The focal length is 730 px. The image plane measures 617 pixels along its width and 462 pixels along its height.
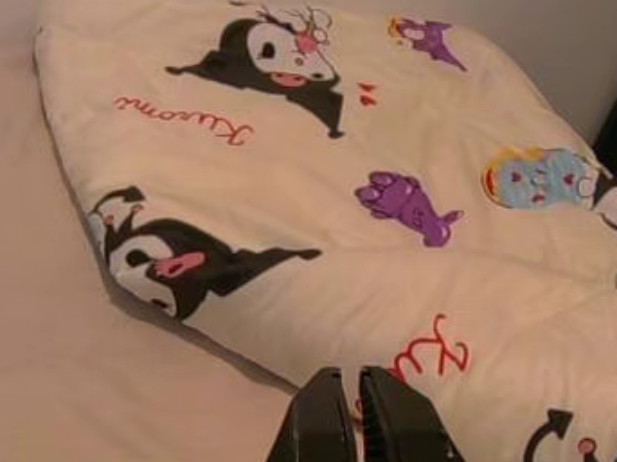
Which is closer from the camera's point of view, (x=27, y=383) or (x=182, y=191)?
(x=27, y=383)

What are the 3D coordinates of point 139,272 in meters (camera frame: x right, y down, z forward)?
(-0.135, 0.034, 0.583)

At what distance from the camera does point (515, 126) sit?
3.062 ft

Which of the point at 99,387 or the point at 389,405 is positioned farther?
the point at 99,387

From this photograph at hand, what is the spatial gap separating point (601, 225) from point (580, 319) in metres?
0.244

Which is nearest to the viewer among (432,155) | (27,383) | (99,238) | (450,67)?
(27,383)

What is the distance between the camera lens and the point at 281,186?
0.722m

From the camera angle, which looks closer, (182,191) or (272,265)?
(272,265)

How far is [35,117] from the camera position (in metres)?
0.802

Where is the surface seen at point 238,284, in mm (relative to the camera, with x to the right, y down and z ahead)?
(-52, 41, 547)

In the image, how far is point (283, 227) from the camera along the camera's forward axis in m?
0.649

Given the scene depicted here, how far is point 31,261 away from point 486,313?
1.247ft

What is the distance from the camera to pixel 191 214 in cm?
63.3

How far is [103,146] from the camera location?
0.710m

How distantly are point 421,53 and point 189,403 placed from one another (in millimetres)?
664

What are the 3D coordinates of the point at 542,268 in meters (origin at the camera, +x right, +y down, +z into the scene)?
(0.202, 0.033, 0.633)

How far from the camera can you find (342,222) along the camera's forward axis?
69.3 cm

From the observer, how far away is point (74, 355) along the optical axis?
1.791 feet

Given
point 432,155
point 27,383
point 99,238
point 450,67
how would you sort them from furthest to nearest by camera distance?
point 450,67
point 432,155
point 99,238
point 27,383

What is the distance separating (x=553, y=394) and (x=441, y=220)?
0.271 meters

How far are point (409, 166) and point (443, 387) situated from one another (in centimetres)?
34.7

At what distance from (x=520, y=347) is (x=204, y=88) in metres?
0.482

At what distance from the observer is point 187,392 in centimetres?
54.4
